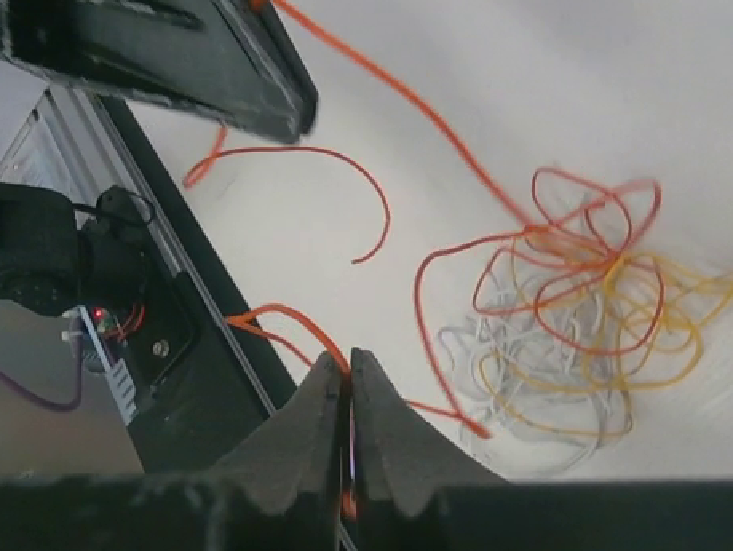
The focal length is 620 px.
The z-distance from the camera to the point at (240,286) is 19 inches.
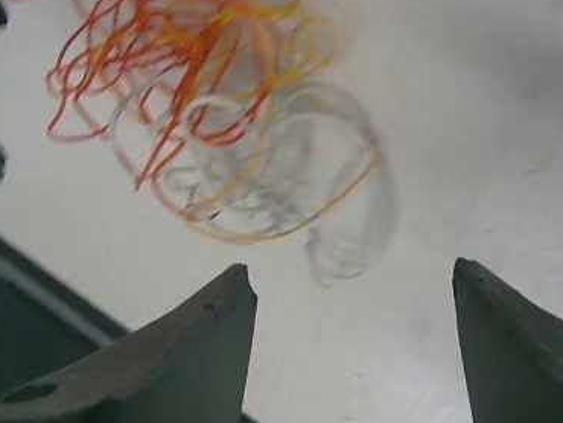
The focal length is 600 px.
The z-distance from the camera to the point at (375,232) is 11 inches.
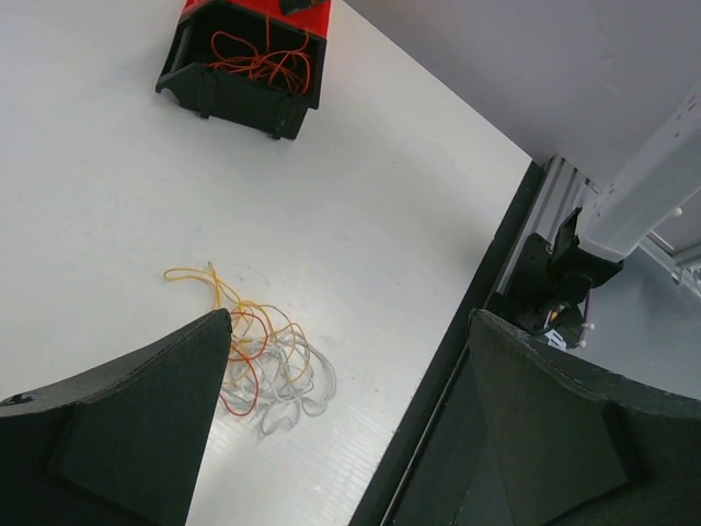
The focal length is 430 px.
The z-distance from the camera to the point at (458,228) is 24 inches.
